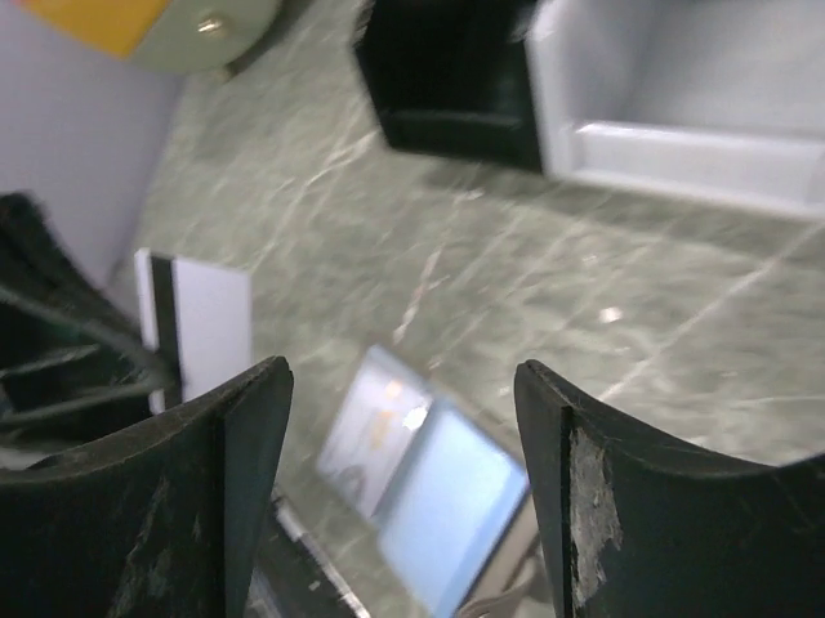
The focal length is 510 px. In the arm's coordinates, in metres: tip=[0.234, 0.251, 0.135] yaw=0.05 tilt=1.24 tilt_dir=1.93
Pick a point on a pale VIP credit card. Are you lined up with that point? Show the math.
Pale VIP credit card: pixel (388, 402)
Where the gripper would land if lowered straight down: (588, 387)
Gap right in the picture ≈ -0.122 m
Gap up in the picture ≈ -0.004 m
Picture right, in the arm's axes = (cos(yaw), sin(yaw)) = (cos(0.05), sin(0.05)) = (0.999, 0.050)
Picture up, in the arm's axes = (-sin(yaw), cos(yaw)) = (-0.050, 0.999)
Move = gap right × picture right + gap up × picture up = -0.122 × (0.999, 0.050) + (-0.004) × (-0.050, 0.999) = (-0.122, -0.010) m
New position = tip + move = (0.234, 0.251) + (-0.122, -0.010) = (0.112, 0.241) m
Length of the move = √((-0.122)² + (-0.010)²) = 0.122 m
Lined up (within 0.02 m)? 0.122 ≥ 0.02, so no
